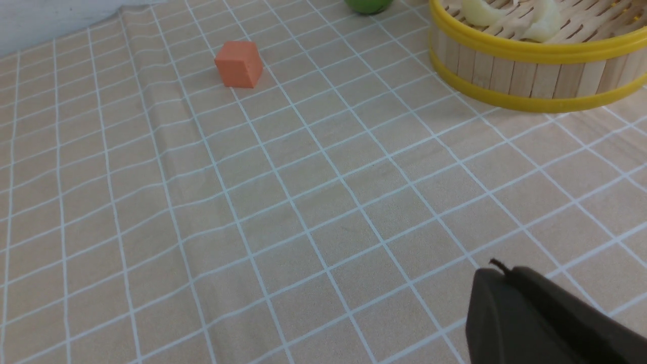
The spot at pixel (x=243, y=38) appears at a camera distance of fifty-eight centimetres.
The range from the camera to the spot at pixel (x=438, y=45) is forty-five centimetres.
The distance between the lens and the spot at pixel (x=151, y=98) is fifty-two centimetres.
